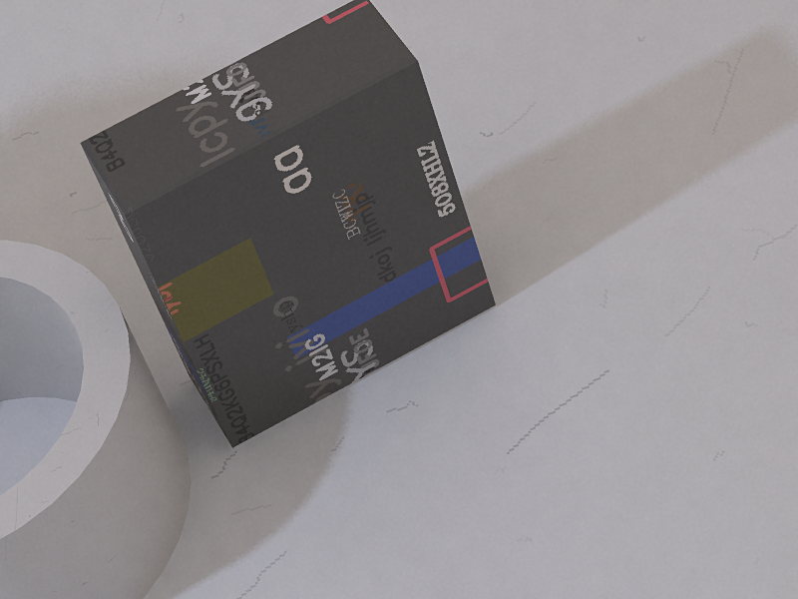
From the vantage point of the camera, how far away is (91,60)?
0.746m

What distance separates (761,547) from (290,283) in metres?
0.125

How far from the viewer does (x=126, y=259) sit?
0.690 metres

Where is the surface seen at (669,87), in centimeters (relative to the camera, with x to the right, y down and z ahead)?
(7.1, -5.5, 68.5)

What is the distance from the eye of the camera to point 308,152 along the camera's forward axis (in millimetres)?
588

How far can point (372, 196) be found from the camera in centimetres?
60.6

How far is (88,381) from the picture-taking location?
1.964 ft

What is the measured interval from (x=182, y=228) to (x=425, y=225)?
65 millimetres

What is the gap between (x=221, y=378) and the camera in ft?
2.039

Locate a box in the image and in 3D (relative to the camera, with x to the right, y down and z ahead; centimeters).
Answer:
(295,218), at (-2.4, -1.9, 59.9)

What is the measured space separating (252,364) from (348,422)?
3.0 centimetres

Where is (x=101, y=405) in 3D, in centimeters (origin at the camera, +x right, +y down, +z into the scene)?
(-6.7, 2.4, 59.3)

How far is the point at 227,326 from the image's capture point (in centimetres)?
61.2

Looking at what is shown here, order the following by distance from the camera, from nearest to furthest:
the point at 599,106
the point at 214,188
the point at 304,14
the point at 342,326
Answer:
the point at 214,188
the point at 342,326
the point at 599,106
the point at 304,14

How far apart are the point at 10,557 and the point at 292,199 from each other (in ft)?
0.335

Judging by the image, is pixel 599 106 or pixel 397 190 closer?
pixel 397 190

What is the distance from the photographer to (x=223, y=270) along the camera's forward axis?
0.600 m
